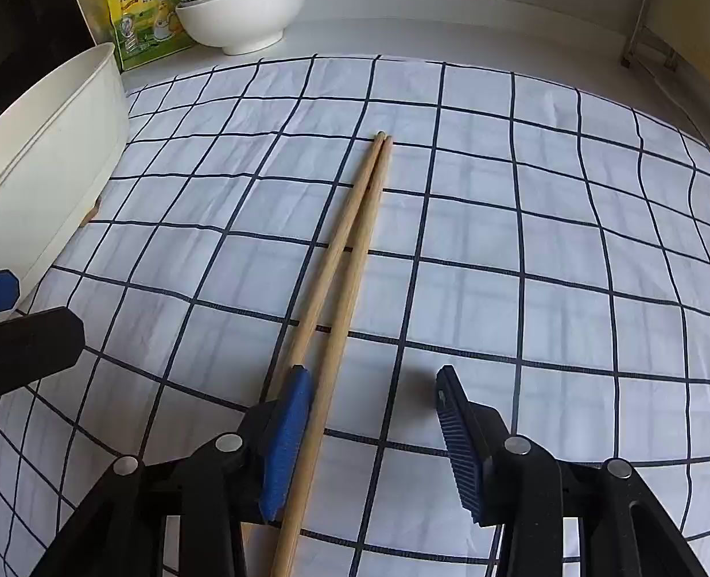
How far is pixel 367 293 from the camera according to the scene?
0.14 meters

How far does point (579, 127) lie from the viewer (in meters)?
0.18

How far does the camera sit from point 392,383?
12.5 centimetres

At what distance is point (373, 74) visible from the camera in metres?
0.21

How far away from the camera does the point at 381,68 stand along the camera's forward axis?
0.670ft

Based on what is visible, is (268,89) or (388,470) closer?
(388,470)

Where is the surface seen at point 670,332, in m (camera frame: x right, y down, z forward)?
(0.150, 0.020, 0.118)

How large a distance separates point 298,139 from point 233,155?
0.04 metres

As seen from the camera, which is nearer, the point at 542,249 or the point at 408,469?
the point at 408,469

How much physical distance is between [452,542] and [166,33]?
54.1 centimetres

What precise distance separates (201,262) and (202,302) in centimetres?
2.2

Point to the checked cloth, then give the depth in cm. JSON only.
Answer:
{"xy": [541, 248], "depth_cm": 14.7}

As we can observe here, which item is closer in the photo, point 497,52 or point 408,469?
point 408,469

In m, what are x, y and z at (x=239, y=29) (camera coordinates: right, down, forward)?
(-0.110, -0.238, 0.248)

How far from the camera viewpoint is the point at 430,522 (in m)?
0.10

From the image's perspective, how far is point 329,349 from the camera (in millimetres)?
129

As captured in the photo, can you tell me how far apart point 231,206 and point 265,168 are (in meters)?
0.03

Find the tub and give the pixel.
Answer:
(42, 163)

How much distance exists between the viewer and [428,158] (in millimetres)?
181
